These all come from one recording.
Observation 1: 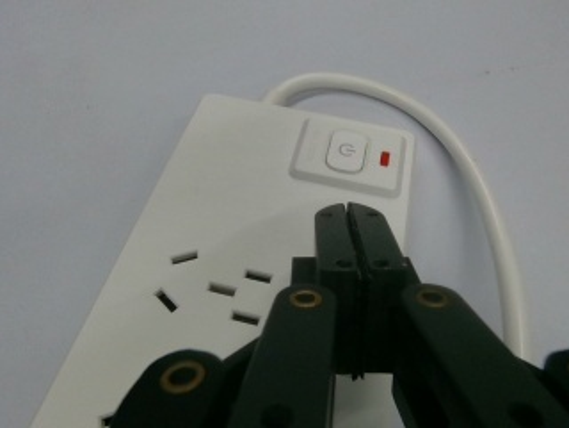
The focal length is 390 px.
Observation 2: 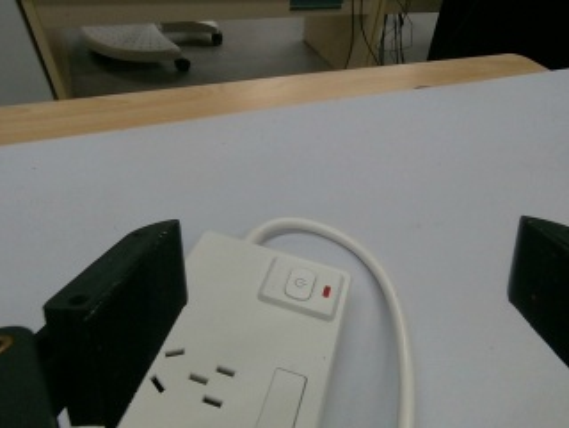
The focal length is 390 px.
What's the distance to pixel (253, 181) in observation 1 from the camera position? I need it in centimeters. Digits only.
13.3
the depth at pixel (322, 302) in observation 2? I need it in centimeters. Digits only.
18.8
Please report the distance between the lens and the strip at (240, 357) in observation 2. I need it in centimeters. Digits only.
16.7
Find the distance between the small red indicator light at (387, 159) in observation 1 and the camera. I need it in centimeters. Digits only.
13.6
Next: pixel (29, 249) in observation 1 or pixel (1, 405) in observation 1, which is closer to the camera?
pixel (1, 405) in observation 1
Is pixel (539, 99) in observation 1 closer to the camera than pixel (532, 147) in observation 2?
yes
